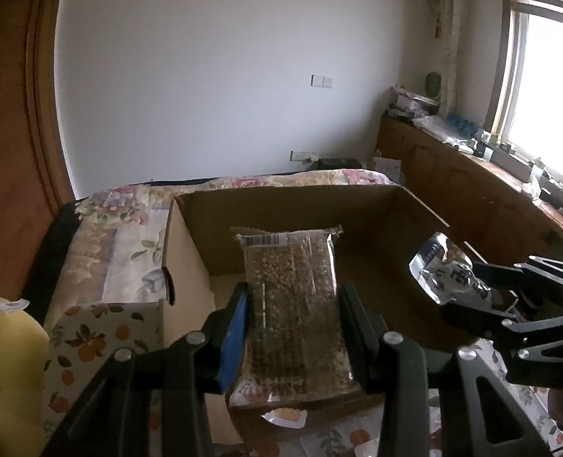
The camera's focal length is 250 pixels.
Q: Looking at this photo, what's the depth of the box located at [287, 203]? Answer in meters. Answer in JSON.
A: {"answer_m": 0.300}
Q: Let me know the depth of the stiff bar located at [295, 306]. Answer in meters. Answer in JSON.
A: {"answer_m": 0.110}
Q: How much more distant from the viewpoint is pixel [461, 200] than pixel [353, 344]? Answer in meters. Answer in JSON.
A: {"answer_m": 1.190}
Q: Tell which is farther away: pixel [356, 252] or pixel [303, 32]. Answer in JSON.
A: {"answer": "pixel [303, 32]"}
